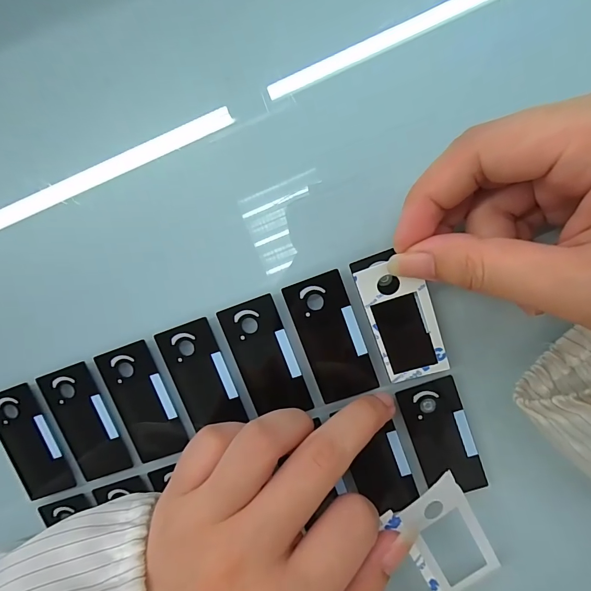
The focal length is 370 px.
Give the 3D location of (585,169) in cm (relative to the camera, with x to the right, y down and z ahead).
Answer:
(8.1, -3.5, 10.4)

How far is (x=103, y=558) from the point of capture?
143 mm

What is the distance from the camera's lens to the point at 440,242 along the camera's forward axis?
13.5 centimetres

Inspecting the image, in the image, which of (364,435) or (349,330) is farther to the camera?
(349,330)

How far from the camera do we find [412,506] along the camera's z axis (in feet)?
0.532

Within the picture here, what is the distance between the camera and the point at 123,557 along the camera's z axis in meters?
0.144

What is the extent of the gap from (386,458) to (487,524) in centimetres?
7.1

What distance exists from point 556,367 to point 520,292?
0.073m

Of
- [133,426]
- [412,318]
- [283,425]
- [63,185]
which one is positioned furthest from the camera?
[63,185]

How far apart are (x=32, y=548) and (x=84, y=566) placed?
2.3cm

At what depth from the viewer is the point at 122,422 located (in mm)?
188

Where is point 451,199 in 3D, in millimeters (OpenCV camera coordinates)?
(55, -34, 131)

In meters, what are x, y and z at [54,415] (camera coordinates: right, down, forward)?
(-0.120, 0.060, 0.186)

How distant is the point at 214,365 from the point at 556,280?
0.140 metres

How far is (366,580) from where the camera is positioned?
141mm

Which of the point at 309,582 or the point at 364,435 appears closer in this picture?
the point at 309,582

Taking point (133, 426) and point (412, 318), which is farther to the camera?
point (133, 426)

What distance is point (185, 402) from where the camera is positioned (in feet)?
0.604

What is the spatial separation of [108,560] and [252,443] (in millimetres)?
78

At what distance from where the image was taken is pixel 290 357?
17.7 cm

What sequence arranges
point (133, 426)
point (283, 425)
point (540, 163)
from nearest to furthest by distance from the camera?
point (540, 163) < point (283, 425) < point (133, 426)

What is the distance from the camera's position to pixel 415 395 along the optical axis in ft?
0.581

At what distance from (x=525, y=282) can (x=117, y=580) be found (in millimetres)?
179
